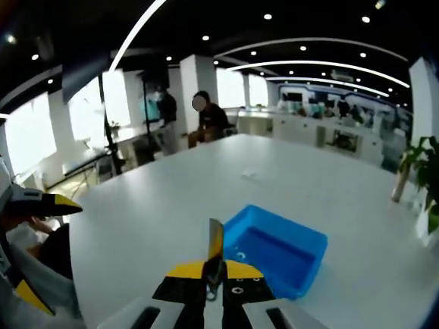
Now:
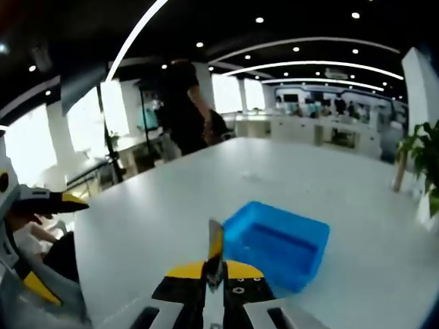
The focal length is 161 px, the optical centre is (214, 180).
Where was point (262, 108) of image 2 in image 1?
[265, 104]
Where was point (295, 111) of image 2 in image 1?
[298, 110]
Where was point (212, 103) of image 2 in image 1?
[215, 97]
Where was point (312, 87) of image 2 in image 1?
[316, 87]
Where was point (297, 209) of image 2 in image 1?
[296, 215]
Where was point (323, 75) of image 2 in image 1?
[329, 76]
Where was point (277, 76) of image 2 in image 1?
[282, 74]
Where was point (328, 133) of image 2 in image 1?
[330, 134]
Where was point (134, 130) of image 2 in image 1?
[135, 121]
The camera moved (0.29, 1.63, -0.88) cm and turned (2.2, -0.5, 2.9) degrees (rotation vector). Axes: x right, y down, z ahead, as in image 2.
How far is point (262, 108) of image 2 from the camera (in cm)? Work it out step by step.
Same point in image 1: (265, 104)
Lens distortion: too large to triangulate
Estimated depth ~ 506.6 cm
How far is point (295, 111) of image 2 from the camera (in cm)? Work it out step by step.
Same point in image 1: (298, 110)
Lens distortion: too large to triangulate
Estimated depth ~ 430.3 cm
